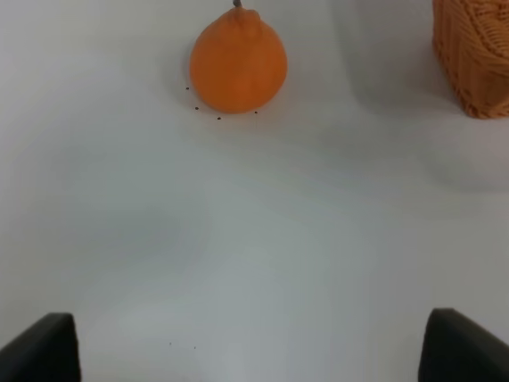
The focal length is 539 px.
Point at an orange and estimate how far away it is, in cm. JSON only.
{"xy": [238, 62], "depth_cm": 43.0}
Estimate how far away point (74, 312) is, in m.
0.38
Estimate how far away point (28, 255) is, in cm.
40.4
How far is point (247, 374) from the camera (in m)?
0.35
